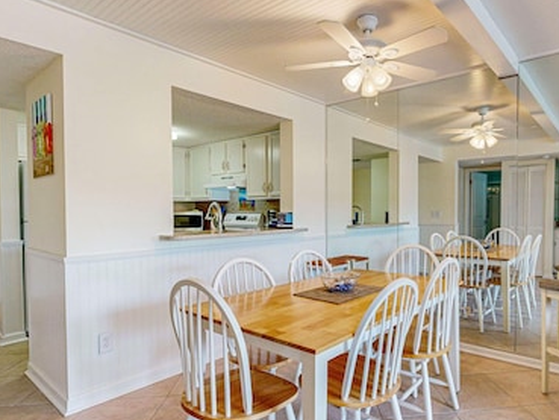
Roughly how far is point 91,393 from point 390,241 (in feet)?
9.55

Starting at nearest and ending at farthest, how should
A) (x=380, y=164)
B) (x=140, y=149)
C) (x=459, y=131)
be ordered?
(x=140, y=149), (x=459, y=131), (x=380, y=164)

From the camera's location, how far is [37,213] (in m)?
2.86

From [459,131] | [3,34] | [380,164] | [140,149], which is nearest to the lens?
[3,34]

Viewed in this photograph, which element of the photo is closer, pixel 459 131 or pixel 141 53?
pixel 141 53

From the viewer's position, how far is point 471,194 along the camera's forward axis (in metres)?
3.08

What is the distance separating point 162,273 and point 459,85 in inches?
115

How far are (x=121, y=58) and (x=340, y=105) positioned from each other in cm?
216

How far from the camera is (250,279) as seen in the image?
9.48 ft

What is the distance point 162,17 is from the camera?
2411 mm

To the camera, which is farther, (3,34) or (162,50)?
(162,50)

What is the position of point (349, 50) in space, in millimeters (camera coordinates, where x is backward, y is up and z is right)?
(-2096, 930, 431)

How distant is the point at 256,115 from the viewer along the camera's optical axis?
3.61m

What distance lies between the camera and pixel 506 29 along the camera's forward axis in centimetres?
210

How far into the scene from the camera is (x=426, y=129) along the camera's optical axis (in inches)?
148

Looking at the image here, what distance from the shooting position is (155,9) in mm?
2331

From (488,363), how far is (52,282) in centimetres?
310

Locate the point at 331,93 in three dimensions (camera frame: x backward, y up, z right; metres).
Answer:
(-3.65, 1.18, 0.56)

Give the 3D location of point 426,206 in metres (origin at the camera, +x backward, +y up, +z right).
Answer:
(-3.47, 0.03, 1.52)

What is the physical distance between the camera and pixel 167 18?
242 centimetres

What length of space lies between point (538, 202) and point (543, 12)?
5.05ft

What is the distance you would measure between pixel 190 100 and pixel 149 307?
1695 mm

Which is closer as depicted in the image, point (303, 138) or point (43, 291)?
point (43, 291)
